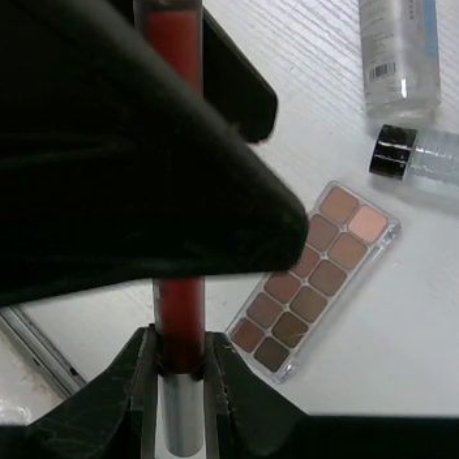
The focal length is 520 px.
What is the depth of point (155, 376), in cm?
12.3
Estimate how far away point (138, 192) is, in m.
0.078
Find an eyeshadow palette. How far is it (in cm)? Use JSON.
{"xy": [287, 305], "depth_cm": 33.7}
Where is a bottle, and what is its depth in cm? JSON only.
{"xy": [398, 12], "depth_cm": 27.7}
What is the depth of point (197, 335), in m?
0.135
